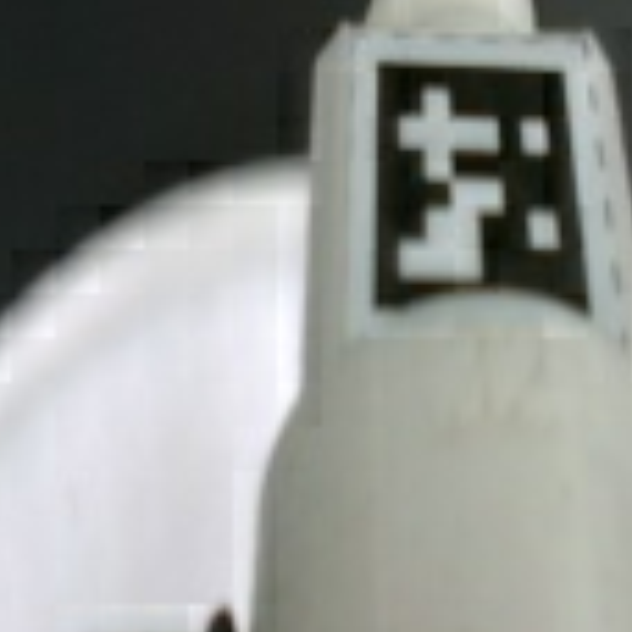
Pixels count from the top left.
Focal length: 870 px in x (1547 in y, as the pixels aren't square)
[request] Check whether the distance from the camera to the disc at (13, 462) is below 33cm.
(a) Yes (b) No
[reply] (a)
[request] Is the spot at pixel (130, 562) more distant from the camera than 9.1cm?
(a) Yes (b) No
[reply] (a)
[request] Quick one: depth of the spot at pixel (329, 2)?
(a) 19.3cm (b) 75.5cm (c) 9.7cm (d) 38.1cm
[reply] (a)
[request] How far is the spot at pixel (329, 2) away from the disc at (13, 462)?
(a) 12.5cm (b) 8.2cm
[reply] (b)
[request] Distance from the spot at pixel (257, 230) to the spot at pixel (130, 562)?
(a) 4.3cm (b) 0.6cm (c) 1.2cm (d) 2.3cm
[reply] (a)
